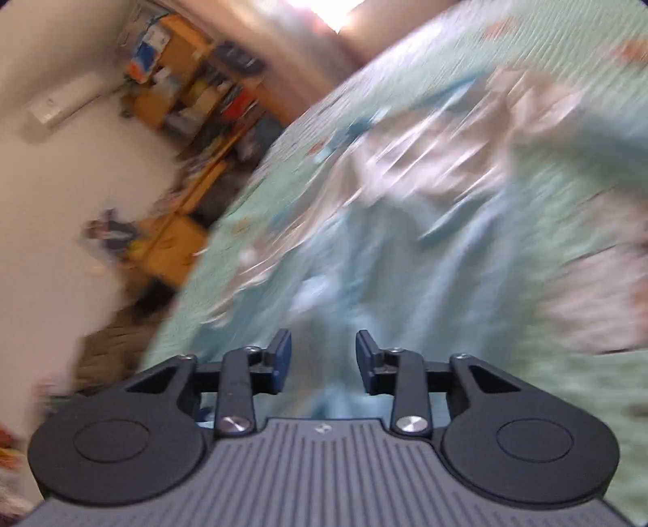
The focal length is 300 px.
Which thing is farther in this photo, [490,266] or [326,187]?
[326,187]

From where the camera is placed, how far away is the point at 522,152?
206mm

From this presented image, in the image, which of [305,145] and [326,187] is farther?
[305,145]

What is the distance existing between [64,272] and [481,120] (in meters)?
2.235

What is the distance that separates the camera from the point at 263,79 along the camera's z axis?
2116mm

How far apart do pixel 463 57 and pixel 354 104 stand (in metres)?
0.438

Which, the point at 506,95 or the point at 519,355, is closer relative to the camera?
the point at 519,355

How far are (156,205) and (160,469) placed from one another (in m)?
2.505

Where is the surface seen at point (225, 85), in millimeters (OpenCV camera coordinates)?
(-782, -1411, 2018)

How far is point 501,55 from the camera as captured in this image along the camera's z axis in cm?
35.9

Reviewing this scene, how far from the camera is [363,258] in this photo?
0.277 m

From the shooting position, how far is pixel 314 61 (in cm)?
196.9

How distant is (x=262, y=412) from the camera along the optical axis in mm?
246

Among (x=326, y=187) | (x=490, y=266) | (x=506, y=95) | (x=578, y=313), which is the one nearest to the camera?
(x=578, y=313)

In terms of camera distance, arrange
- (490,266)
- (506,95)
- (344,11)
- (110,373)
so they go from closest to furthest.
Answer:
1. (490,266)
2. (506,95)
3. (110,373)
4. (344,11)

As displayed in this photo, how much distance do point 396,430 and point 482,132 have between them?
29.6 centimetres

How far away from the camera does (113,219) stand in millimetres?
1819

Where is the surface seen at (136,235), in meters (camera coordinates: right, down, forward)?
(-1.315, -0.197, 1.836)

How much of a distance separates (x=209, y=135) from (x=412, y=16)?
6.384ft

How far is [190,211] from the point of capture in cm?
174.5

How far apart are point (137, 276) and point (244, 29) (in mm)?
2013

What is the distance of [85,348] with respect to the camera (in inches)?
52.85

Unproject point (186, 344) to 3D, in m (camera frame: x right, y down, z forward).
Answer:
(-0.280, 0.163, 0.557)
